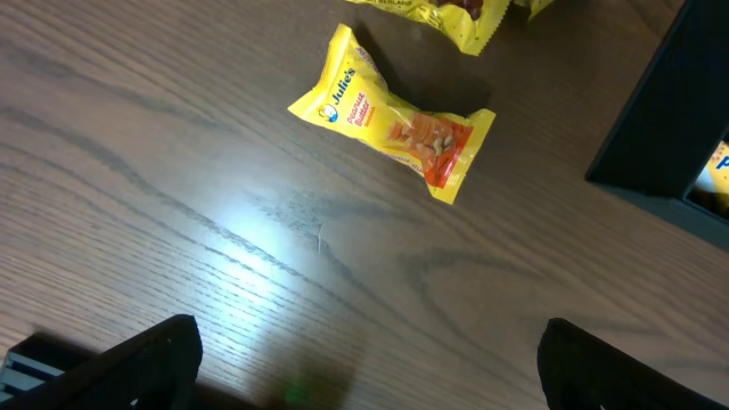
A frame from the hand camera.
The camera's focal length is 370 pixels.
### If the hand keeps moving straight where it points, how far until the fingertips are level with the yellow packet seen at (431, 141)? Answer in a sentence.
Projected onto the approach axis, the distance from the fingertips to the yellow packet seen at (431, 141) comes to 14.8 cm.

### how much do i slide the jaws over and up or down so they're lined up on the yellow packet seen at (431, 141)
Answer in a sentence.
The alignment correction needed for the yellow packet seen at (431, 141) in the gripper's own frame is 3.9 cm to the right and 0.8 cm up.

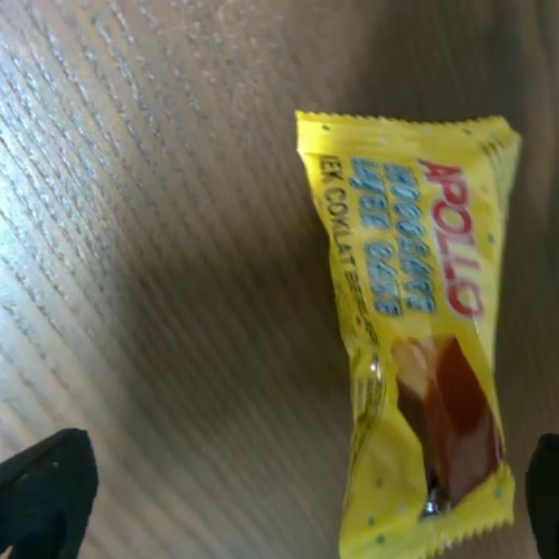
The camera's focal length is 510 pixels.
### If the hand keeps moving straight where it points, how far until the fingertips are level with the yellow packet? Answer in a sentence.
Projected onto the approach axis, the distance from the fingertips to the yellow packet comes to 3.3 cm.

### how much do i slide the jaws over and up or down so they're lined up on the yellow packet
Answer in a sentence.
The alignment correction needed for the yellow packet in the gripper's own frame is 2.2 cm to the right and 4.5 cm up.

